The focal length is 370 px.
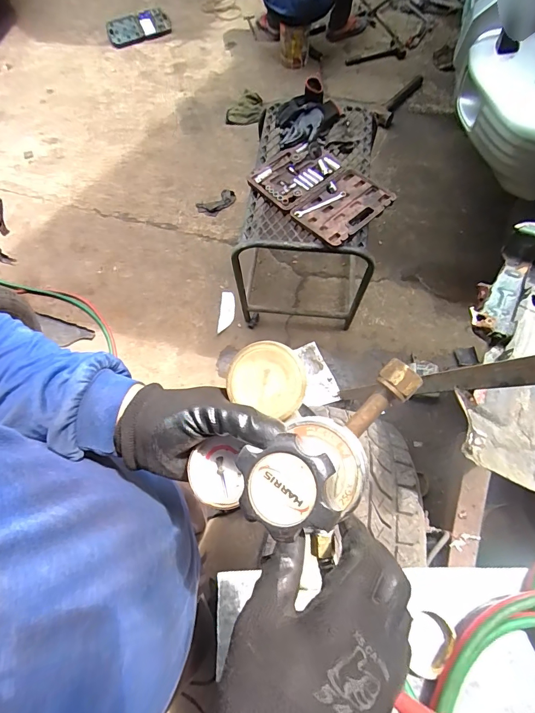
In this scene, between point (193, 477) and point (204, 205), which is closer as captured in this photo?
point (193, 477)

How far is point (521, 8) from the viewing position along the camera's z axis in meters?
1.04

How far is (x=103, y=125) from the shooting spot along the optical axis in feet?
7.34

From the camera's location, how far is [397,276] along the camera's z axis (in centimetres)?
169.6

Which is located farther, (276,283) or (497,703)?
(276,283)

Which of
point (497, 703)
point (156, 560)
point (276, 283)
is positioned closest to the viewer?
point (156, 560)

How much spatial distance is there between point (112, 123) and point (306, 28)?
1.26 metres

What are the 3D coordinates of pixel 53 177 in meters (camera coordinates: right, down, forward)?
(-1.170, -0.975, 2.046)

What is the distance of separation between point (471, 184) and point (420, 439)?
1.34 metres

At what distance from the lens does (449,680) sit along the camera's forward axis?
1.604ft

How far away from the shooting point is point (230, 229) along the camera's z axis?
1827mm

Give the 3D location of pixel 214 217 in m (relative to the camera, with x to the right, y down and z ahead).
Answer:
(-0.266, -0.694, 1.866)

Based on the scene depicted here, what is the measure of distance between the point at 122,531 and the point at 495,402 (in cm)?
64.5

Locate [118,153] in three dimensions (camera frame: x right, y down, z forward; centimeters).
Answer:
(-85.9, -117.1, 215.9)

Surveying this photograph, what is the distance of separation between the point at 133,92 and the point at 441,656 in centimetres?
289.4

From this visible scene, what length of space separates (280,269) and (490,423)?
4.061ft

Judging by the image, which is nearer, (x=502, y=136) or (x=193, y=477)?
(x=193, y=477)

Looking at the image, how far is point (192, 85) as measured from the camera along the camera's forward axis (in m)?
2.37

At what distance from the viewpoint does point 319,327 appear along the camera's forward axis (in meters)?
1.60

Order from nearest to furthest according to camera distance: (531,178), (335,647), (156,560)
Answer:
(335,647)
(156,560)
(531,178)

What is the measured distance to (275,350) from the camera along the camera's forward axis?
312 mm

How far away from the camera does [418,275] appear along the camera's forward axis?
1682 millimetres

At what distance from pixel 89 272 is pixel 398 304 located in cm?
141.6
